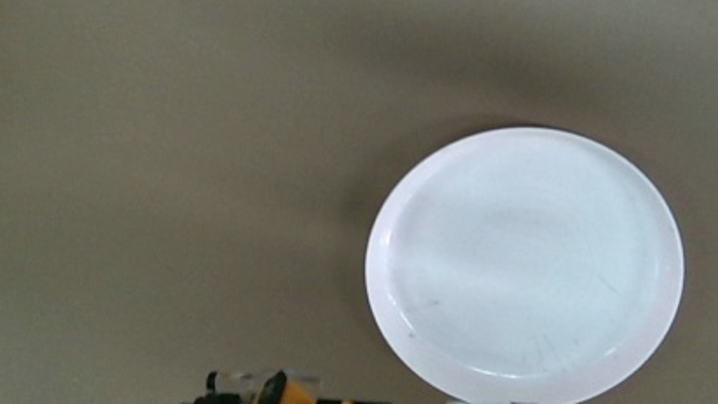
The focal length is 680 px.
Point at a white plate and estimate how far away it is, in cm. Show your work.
Position in the image: (526, 254)
Endpoints: (365, 267), (682, 267)
Span in pixels = 682 − 365 = 317 px
Real span ≈ 18.4 cm
Distance from the camera = focal length × real span / span in pixels = 680 × 18.4 / 317 = 39.5 cm
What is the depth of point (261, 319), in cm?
44.9
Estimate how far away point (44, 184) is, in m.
0.43
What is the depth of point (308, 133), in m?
0.41
